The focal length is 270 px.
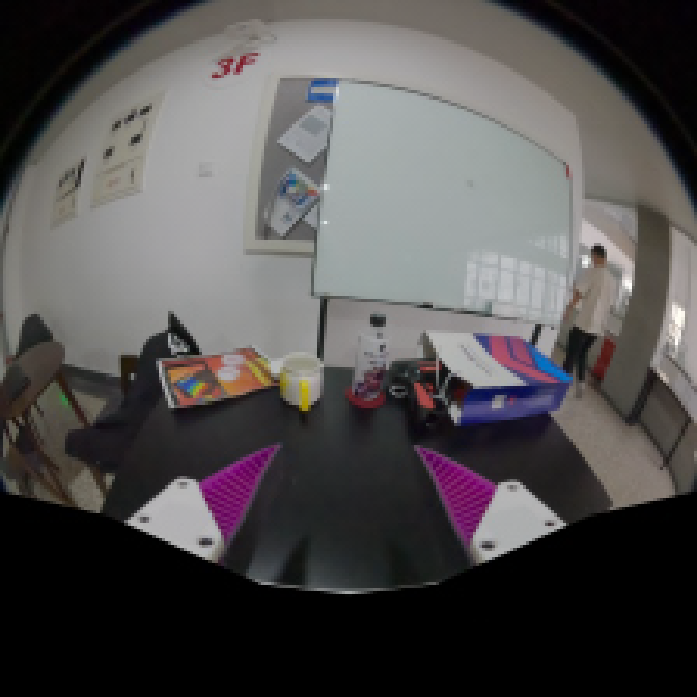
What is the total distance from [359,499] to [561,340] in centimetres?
526.3

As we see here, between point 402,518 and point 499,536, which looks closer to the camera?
point 499,536

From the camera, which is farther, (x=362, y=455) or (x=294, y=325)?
(x=294, y=325)

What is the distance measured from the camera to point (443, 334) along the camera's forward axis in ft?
2.466

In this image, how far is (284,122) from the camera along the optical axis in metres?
0.941

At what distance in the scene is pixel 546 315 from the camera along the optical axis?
40.75 inches

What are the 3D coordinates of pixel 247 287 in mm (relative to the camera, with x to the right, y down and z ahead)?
(-524, -309, 1317)

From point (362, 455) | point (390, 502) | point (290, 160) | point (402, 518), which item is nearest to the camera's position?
point (402, 518)

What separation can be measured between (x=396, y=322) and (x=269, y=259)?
29.40 inches

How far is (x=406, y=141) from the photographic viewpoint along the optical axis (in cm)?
75.5

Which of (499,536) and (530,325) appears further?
(530,325)

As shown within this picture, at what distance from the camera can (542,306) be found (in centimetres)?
101.6

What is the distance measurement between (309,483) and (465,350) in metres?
0.536

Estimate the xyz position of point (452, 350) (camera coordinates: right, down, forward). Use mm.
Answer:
(278, 6, 693)

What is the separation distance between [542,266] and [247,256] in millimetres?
1418

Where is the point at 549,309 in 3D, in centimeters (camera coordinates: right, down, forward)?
(95.4, -18.1, 102.6)

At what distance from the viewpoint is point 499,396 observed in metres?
0.544

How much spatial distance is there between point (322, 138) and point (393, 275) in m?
0.796

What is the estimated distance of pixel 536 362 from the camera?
2.161 feet

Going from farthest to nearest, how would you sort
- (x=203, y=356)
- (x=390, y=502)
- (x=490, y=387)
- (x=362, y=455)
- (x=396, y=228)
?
(x=396, y=228) > (x=203, y=356) > (x=490, y=387) > (x=362, y=455) > (x=390, y=502)

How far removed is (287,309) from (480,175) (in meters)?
1.117

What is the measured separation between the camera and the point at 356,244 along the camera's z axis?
88.0 centimetres

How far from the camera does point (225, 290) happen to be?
131.3 cm
